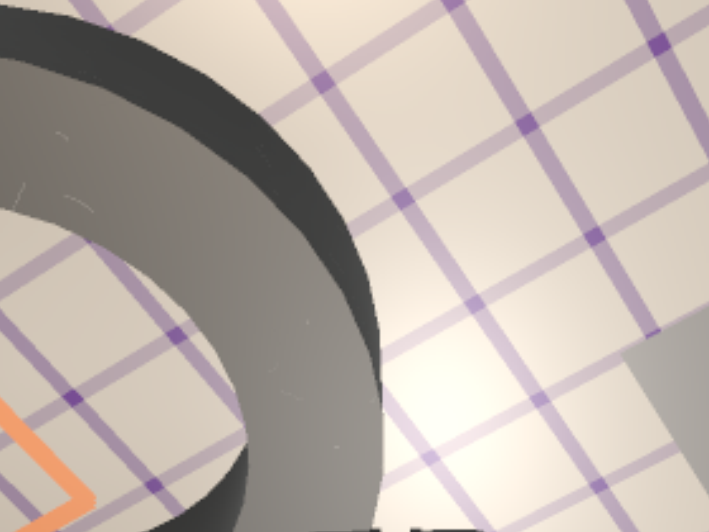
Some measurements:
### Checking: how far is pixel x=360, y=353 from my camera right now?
approx. 5.5 in

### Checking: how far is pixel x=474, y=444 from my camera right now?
approx. 6.9 in

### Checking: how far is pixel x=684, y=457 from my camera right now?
approx. 7.0 in

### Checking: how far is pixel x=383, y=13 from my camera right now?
approx. 5.7 in

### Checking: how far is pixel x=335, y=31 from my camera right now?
approx. 5.7 in

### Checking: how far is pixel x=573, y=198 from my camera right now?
approx. 6.2 in

